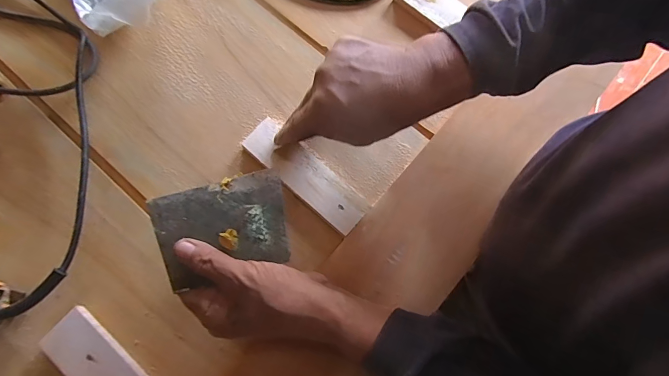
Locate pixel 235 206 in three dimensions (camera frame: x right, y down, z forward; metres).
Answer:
(-0.091, 0.017, 0.339)

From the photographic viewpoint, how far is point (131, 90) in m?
0.423

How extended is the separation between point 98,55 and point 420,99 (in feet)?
1.229

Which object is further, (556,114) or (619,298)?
(556,114)

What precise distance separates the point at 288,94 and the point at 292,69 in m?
0.033

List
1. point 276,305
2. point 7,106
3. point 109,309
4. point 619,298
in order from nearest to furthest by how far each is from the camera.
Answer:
1. point 619,298
2. point 276,305
3. point 109,309
4. point 7,106

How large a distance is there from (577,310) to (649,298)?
0.059 metres

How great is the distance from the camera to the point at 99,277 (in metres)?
0.373

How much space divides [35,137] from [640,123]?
554 mm

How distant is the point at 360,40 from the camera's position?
1.007 feet

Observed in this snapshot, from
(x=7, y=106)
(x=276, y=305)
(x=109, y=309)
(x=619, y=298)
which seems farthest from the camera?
(x=7, y=106)

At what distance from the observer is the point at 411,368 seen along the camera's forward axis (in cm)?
28.8

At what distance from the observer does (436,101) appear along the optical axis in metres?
0.297

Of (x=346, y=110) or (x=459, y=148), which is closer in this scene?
(x=346, y=110)

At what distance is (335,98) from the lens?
0.292 metres

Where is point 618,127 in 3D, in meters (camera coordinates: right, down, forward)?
(0.196, -0.041, 0.252)

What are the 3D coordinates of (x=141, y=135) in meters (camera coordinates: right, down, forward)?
(-0.216, -0.059, 0.411)

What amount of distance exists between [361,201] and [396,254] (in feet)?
0.212

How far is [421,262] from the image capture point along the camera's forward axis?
0.375 meters

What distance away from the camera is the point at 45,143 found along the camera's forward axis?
407mm

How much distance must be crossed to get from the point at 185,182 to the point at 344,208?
0.173 m

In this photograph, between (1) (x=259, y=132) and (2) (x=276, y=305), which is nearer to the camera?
(2) (x=276, y=305)

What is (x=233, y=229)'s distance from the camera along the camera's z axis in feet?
1.083
